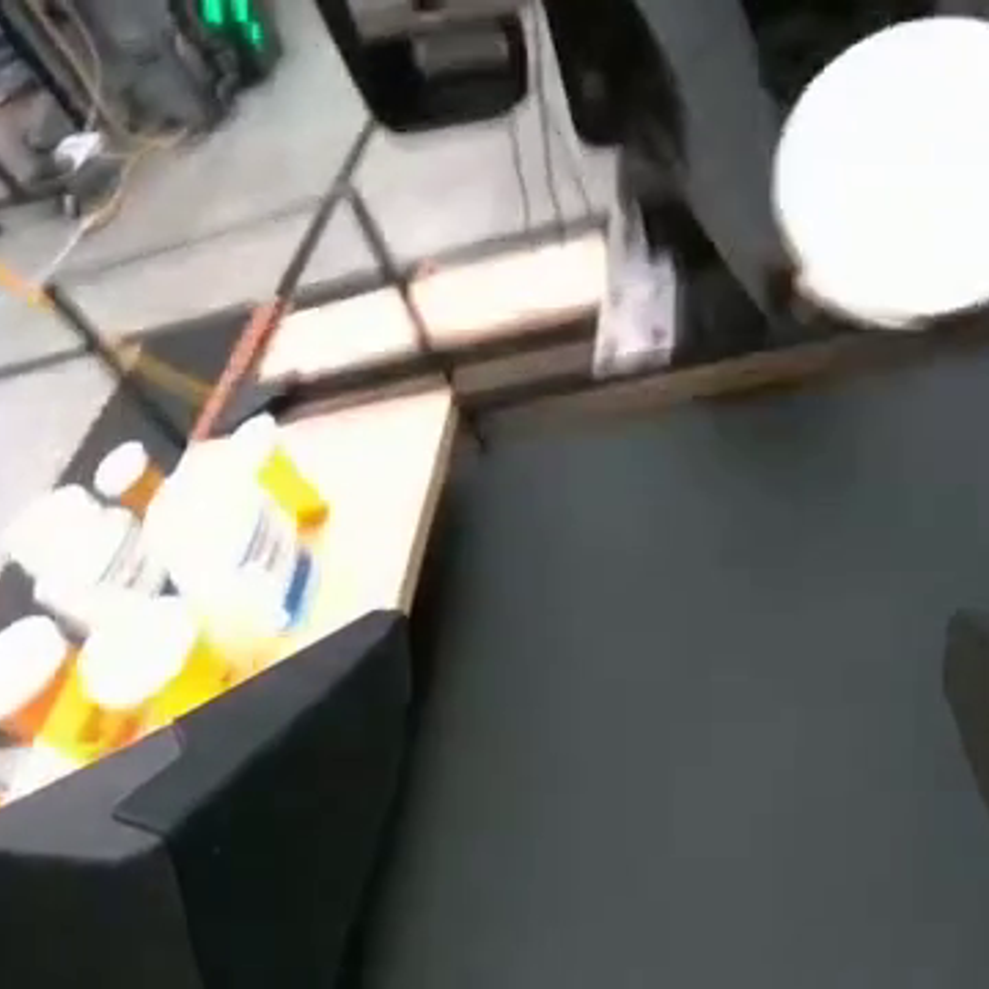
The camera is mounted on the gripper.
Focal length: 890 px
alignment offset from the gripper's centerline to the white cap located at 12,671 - 10.4 in to the left, 5.8 in down
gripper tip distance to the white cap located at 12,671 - 15.2 in
